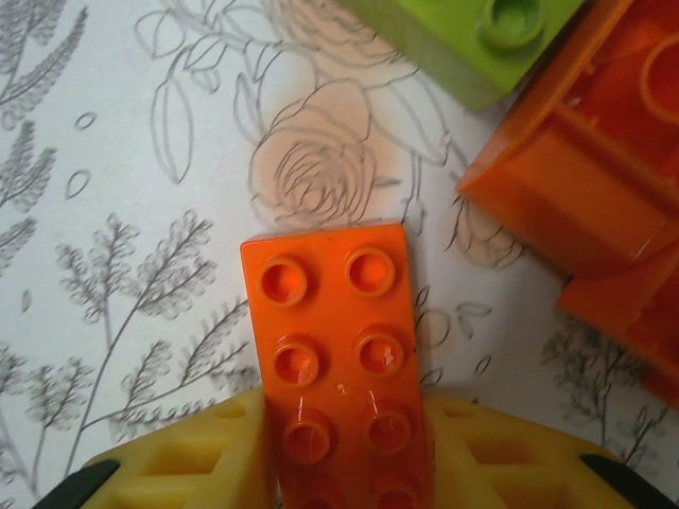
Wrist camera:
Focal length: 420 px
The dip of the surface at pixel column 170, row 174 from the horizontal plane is 0 degrees.
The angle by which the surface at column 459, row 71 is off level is 90 degrees.
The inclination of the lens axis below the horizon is 80 degrees.
